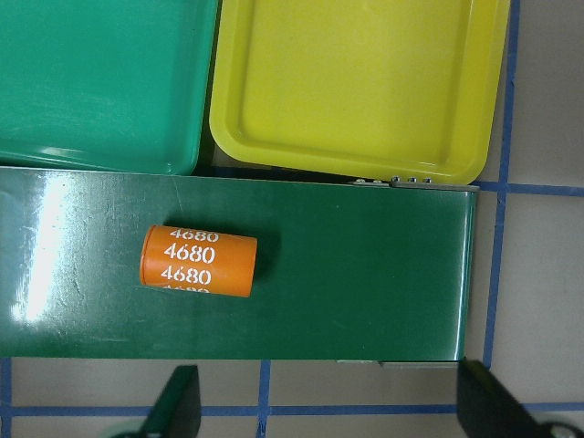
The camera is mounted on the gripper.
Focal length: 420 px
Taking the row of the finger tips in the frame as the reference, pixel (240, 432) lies below it.
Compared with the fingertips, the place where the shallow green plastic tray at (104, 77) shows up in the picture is higher.
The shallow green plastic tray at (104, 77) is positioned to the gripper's left.
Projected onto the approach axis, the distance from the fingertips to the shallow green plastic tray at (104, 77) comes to 9.7 inches.
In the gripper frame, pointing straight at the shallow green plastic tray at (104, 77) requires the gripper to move up.
